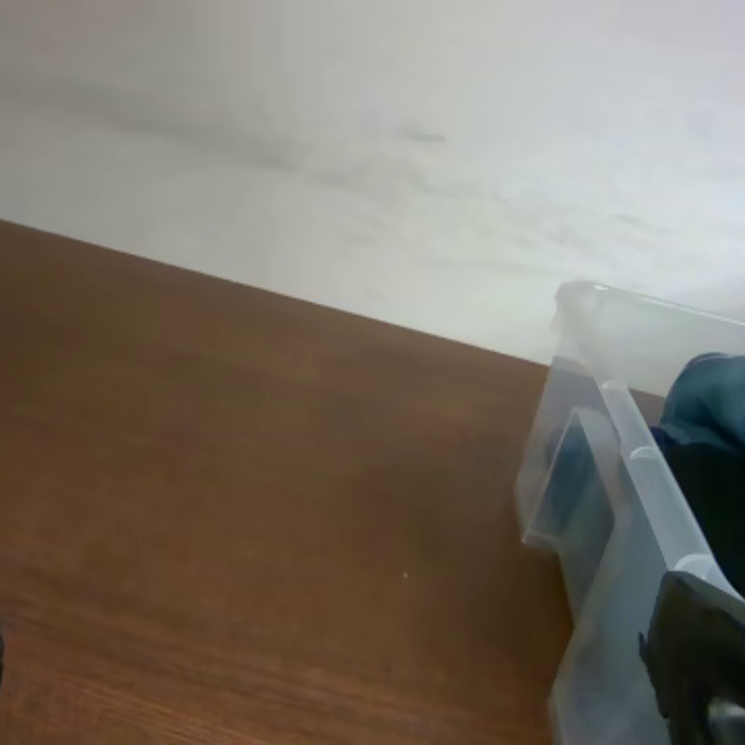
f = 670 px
fingertips → the container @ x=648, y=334 (centimetres): 37
